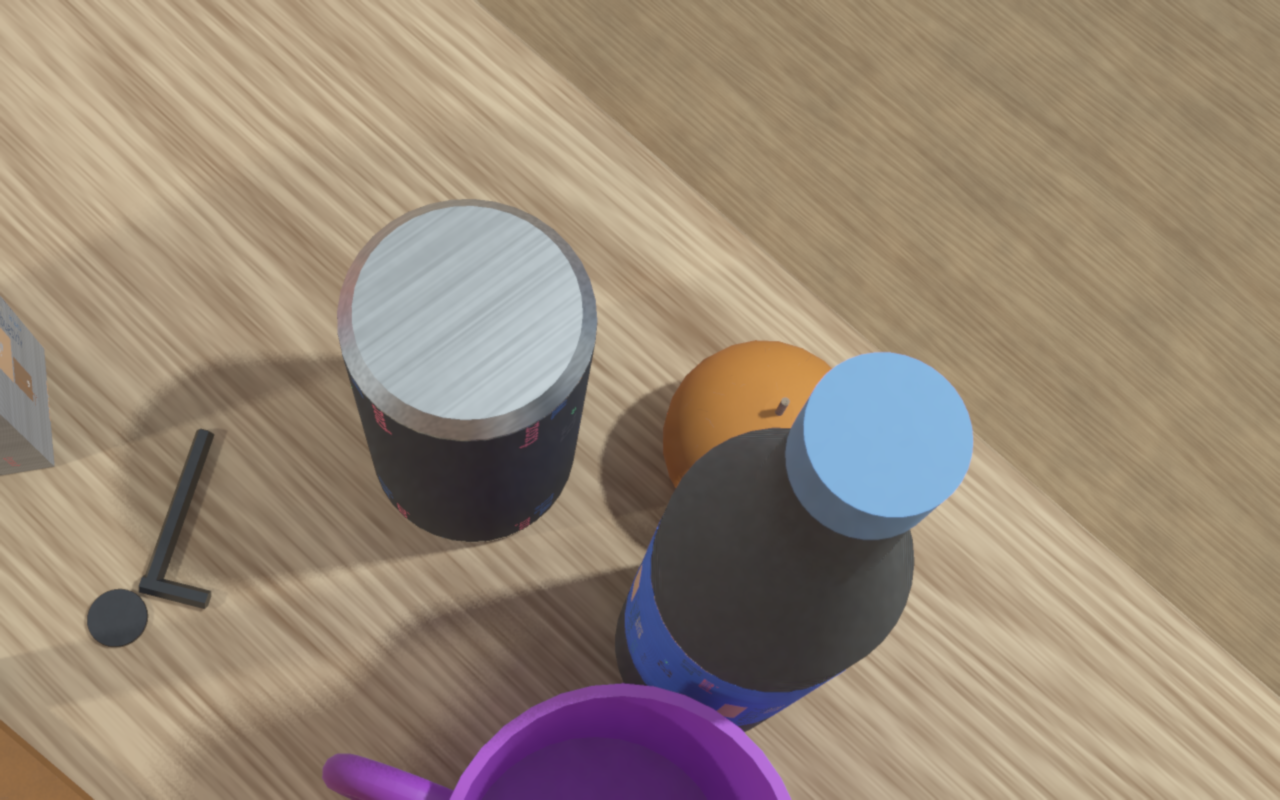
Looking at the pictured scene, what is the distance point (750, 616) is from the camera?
31.9 centimetres

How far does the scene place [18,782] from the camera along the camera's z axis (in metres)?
0.43

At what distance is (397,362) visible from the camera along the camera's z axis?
36.7 centimetres

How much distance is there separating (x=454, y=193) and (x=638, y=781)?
20.9 cm

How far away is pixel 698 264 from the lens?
1.696ft

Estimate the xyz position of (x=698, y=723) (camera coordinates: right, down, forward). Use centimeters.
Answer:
(1.5, 8.2, 37.4)

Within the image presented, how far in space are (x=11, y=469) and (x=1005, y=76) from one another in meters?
1.02

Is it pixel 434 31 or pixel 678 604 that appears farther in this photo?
pixel 434 31

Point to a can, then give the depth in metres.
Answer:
[469, 364], 0.369 metres

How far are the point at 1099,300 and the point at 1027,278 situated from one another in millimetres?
63

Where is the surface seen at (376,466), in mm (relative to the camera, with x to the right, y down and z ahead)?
(-80, 20, 449)

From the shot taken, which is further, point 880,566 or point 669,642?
point 669,642

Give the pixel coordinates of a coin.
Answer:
(117, 618)

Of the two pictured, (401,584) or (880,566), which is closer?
(880,566)

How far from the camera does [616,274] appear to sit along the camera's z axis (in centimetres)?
51.3

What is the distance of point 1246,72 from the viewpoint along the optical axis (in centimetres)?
131.9

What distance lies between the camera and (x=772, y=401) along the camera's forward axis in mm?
441

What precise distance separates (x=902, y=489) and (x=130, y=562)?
0.30 meters

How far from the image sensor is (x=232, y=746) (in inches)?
17.79
